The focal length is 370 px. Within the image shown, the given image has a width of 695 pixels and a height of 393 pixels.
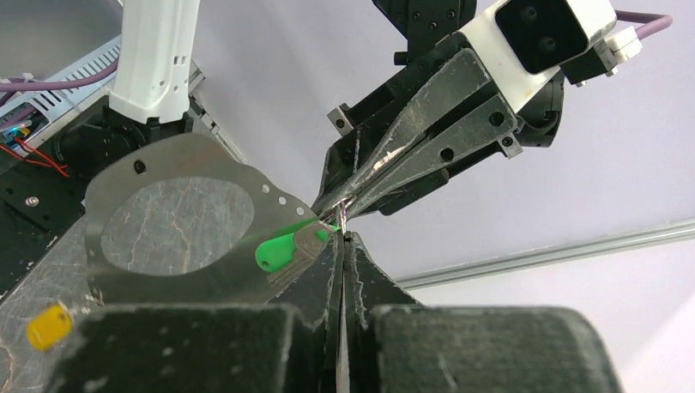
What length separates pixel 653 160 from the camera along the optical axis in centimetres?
71.3

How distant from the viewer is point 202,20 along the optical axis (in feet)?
2.078

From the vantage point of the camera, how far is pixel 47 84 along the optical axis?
43.3cm

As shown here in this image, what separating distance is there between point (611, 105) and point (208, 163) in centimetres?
73.5

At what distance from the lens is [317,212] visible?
0.552ft

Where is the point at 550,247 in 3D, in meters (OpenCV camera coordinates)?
(0.497, 0.125, 0.902)

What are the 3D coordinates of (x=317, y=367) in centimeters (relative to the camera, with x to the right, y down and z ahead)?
(-0.4, 2.3, 5.0)

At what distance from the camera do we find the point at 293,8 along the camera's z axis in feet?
1.976

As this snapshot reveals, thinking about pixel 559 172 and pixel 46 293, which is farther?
pixel 559 172

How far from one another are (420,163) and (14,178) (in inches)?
16.84

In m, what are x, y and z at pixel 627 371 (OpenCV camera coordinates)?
(0.531, 0.331, 0.695)

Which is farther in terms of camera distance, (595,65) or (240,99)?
(240,99)

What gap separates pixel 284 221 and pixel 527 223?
0.831 m

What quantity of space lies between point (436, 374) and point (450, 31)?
0.876 ft

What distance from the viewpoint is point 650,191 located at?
764 millimetres

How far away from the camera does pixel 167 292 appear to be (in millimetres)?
154

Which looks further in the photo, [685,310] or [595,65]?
[685,310]

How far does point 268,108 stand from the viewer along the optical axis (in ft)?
2.401

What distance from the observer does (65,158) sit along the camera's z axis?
1.378ft

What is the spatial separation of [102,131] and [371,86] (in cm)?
44.0

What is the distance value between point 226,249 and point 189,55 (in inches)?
11.87

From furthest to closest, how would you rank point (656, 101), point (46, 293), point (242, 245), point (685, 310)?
1. point (685, 310)
2. point (656, 101)
3. point (46, 293)
4. point (242, 245)

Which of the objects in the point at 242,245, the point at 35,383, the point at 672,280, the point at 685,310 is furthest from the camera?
the point at 672,280
